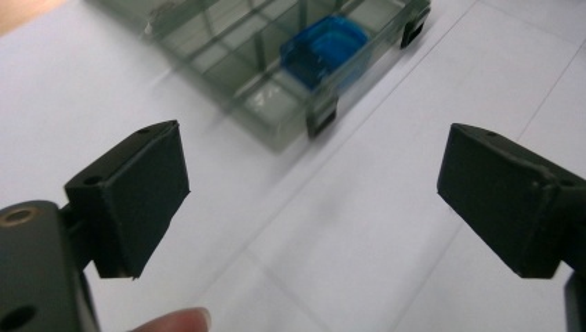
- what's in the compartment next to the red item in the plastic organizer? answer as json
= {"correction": "there's no red item in the organizer; the brightly colored item in it is blue"}
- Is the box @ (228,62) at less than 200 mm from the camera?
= No.
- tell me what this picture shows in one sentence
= a close-up from between two black gripper jaws over a white surface, with a see-through divided plastic case holding something blue at the top and a fingertip at the bottom edge.
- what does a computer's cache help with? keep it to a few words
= faster access to frequently used data
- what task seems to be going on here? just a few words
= reaching toward a compartment box
